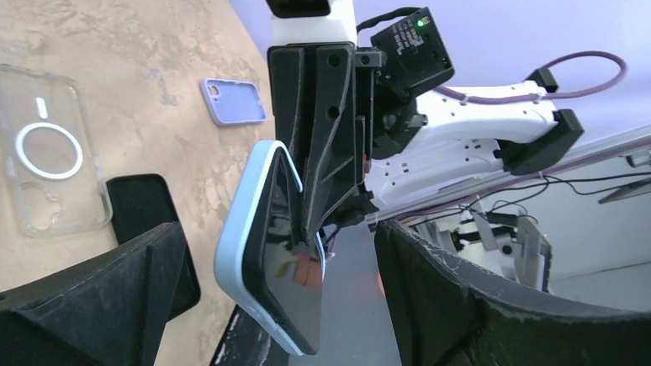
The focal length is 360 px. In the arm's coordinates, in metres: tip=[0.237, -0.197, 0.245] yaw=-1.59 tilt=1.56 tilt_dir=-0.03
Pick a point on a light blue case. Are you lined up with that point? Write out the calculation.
Light blue case: at (235, 229)
Spot straight below the gripper: (269, 232)
Error right in the image ≈ -0.013 m
Error up in the image ≈ -0.002 m
Image right, in the arm's axes = (cos(yaw), sin(yaw)) = (cos(-1.59), sin(-1.59)) = (-0.019, -1.000)
Image up, in the arm's axes = (-sin(yaw), cos(yaw)) = (1.000, -0.019)
Move = error right * image right + error up * image up = -0.013 * (-0.019, -1.000) + (-0.002) * (1.000, -0.019) = (-0.002, 0.013) m
New position = tip + move = (0.237, -0.197) + (-0.002, 0.013) = (0.235, -0.184) m
Length of the move = sqrt((-0.002)^2 + 0.013^2) = 0.013 m
Lined up (within 0.02 m)? 0.013 < 0.02, so yes
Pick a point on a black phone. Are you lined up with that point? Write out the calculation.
Black phone: at (139, 195)
Spot straight below the gripper: (269, 232)
Error right in the image ≈ 0.054 m, ignoring height (the point only appears left of the landing spot because of the viewpoint)
Error up in the image ≈ 0.152 m
Image right, in the arm's axes = (cos(yaw), sin(yaw)) = (cos(-1.59), sin(-1.59)) = (-0.019, -1.000)
Image up, in the arm's axes = (-sin(yaw), cos(yaw)) = (1.000, -0.019)
Move = error right * image right + error up * image up = 0.054 * (-0.019, -1.000) + 0.152 * (1.000, -0.019) = (0.151, -0.057) m
New position = tip + move = (0.237, -0.197) + (0.151, -0.057) = (0.388, -0.254) m
Length of the move = sqrt(0.151^2 + (-0.057)^2) = 0.161 m
Lined up (within 0.02 m)? 0.161 >= 0.02, so no
